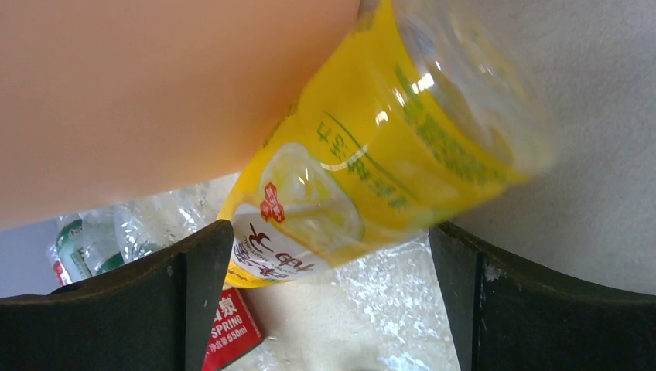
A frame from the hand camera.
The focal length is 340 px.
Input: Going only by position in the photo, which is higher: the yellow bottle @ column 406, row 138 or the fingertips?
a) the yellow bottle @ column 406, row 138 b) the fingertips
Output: a)
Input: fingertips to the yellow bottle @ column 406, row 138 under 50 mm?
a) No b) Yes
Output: a)
